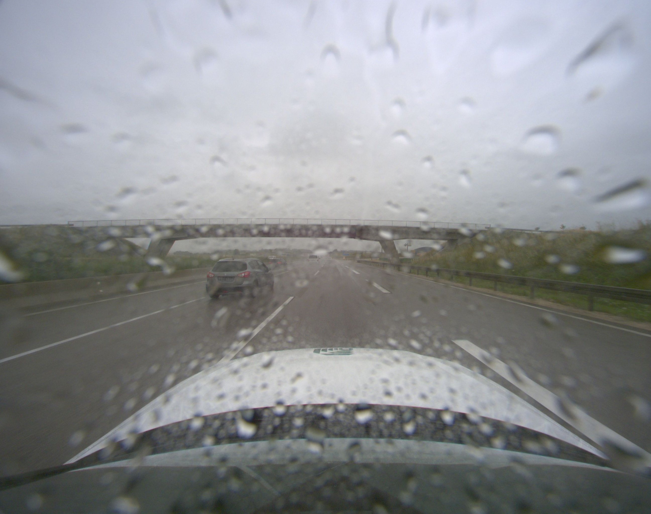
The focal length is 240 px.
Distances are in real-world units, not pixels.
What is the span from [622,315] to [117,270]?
61.8 ft

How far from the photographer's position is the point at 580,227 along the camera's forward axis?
48.2ft

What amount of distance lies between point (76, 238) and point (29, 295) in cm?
4616

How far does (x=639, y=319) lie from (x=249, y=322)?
9412 mm

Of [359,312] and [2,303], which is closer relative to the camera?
[359,312]

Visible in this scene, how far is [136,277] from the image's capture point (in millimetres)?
12462

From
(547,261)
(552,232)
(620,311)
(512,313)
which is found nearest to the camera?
(512,313)

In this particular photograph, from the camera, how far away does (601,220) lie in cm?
1357

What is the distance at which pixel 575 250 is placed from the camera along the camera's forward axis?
12529mm

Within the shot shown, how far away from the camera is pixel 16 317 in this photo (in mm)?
6762

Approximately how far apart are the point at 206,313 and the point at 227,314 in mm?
567

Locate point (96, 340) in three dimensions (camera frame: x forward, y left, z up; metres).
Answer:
(4.55, 4.36, -1.57)

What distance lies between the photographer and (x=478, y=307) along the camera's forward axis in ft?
23.3

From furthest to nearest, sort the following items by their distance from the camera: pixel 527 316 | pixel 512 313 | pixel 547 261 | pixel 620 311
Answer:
pixel 547 261
pixel 620 311
pixel 512 313
pixel 527 316

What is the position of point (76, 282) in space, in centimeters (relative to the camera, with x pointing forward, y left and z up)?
(956, 994, -104)

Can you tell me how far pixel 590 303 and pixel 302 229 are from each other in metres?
38.7

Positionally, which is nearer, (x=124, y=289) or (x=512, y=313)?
(x=512, y=313)

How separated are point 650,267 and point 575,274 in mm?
2310

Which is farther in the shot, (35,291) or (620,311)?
(35,291)

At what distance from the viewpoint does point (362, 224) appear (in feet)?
140

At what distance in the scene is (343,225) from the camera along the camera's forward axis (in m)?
42.6

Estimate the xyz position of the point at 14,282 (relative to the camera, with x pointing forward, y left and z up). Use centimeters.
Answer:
(800, 1037, -88)

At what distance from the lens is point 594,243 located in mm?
12109
